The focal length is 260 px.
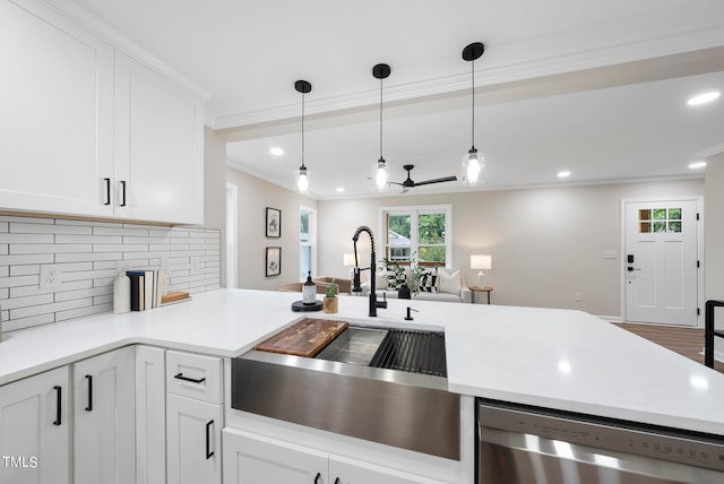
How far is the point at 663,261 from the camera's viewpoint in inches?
172

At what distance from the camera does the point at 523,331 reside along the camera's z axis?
1.19 meters

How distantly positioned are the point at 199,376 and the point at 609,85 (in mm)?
2517

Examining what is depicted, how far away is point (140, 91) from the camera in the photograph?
4.73ft

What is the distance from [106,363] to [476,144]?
343 centimetres

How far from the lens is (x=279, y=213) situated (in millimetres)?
4602

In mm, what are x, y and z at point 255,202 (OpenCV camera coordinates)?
(-1620, -591, 4004)

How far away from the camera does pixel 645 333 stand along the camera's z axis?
403 cm

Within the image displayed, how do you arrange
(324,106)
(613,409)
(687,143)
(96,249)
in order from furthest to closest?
(687,143) → (324,106) → (96,249) → (613,409)

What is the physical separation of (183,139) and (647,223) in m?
6.54

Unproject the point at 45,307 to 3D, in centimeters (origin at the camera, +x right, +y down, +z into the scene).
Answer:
(-154, 32, 129)

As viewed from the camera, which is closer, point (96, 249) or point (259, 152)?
point (96, 249)

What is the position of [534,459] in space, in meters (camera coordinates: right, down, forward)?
(0.45, 0.57, 0.70)

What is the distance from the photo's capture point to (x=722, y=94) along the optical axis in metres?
1.99

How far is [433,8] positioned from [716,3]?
1.26 metres

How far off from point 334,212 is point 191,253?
413 cm

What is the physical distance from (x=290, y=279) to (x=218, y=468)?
13.0 ft

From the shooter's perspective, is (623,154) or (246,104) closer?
(246,104)

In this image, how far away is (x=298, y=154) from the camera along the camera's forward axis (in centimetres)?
331

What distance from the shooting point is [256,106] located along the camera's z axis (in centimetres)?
204

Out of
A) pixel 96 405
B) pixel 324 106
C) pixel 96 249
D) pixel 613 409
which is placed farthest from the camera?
pixel 324 106

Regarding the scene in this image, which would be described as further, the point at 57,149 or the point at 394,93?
the point at 394,93

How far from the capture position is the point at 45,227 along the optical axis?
4.23ft
